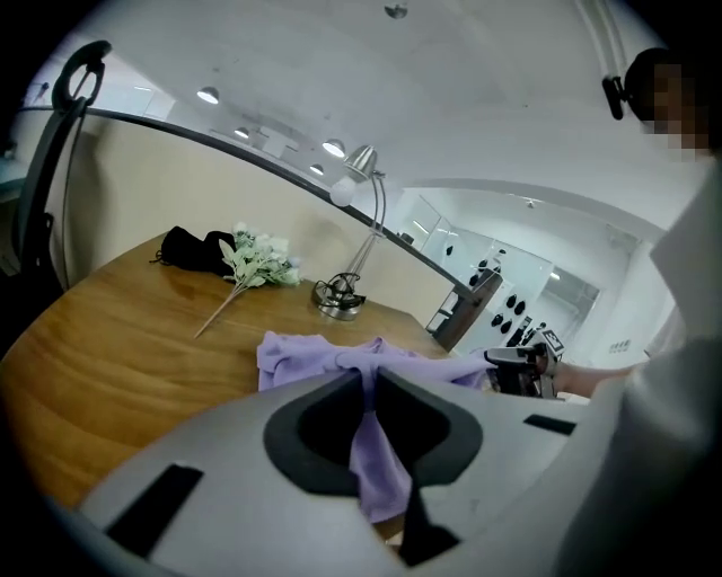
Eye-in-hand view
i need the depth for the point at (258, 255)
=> 33.8 cm
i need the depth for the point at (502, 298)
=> 257.7 cm
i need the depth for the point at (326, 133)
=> 340.1 cm
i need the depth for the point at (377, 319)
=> 57.5 cm
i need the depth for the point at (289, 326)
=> 31.6 cm
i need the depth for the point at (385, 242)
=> 60.8 cm
